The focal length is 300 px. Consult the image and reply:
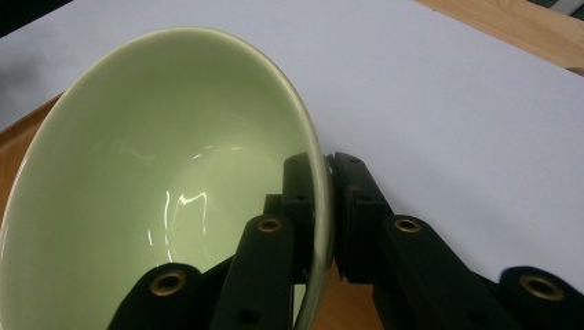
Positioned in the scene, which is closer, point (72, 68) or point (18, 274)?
point (18, 274)

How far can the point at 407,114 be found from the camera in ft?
0.854

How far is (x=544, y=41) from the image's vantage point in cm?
29.8

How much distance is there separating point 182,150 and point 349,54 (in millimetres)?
210

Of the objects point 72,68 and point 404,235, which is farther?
point 72,68

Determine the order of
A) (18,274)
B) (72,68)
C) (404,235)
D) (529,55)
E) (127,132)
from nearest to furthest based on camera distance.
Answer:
(404,235)
(18,274)
(127,132)
(529,55)
(72,68)

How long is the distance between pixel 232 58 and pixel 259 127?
0.043 m

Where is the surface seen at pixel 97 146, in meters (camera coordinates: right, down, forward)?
(-0.095, -0.009, 0.145)

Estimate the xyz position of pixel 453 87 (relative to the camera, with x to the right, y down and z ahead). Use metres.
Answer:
(0.146, -0.070, 0.267)

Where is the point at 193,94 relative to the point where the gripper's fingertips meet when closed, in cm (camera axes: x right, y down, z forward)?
(-5.6, -4.1, 3.1)

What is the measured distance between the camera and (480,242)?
20.3 cm

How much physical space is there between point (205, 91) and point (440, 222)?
18.0cm

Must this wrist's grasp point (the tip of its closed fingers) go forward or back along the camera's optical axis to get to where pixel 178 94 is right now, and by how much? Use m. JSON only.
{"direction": "forward", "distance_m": 0.031}

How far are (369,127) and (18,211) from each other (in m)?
0.231

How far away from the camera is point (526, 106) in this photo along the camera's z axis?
0.248 m

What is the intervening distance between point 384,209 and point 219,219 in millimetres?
107

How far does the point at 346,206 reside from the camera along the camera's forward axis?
7.7cm

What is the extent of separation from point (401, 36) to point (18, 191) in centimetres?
32.4

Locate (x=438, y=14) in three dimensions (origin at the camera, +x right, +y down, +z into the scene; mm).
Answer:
(155, -159, 314)

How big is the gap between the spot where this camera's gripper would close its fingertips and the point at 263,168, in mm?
45

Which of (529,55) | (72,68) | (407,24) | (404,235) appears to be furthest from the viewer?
(72,68)

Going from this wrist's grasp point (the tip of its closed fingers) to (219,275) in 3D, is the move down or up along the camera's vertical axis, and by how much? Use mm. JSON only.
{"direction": "down", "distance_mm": 18}

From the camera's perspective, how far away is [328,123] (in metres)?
0.268

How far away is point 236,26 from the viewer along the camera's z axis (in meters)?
0.352

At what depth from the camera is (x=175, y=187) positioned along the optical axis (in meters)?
0.169

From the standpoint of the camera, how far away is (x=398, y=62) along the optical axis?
290 millimetres

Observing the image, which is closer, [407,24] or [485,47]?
[485,47]
